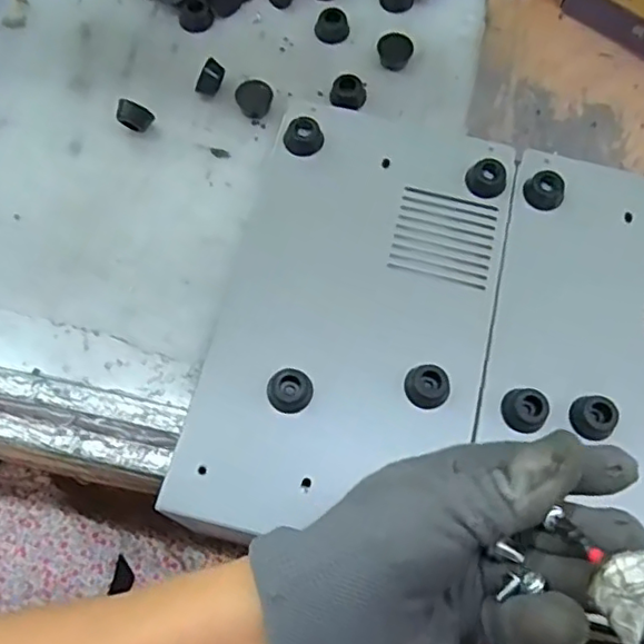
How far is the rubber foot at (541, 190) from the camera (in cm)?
41.4
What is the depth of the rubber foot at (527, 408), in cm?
36.0
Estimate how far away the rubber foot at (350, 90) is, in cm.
45.2
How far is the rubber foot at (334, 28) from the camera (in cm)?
47.1
